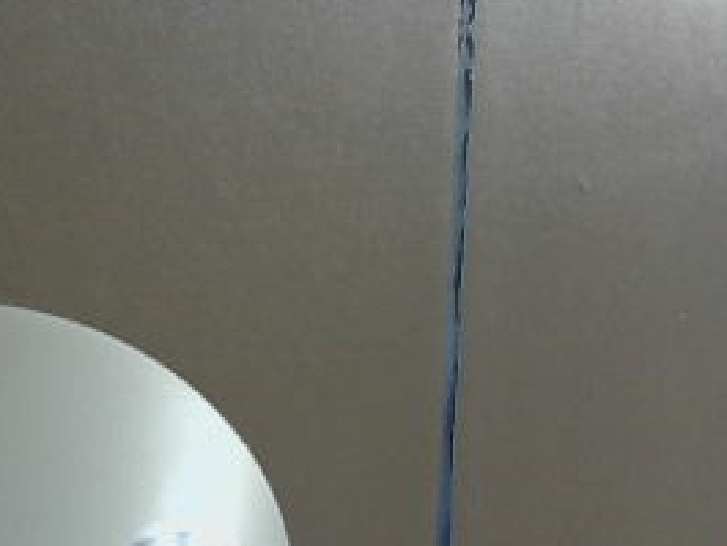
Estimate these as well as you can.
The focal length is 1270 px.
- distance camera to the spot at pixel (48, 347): 14.9 centimeters.
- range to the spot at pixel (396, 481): 43.4 centimeters.
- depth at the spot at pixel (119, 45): 29.5 centimeters.
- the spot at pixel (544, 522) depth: 54.0 centimeters.
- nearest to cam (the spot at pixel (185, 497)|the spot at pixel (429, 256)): The spot at pixel (185, 497).
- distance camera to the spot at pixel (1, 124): 26.7 centimeters.
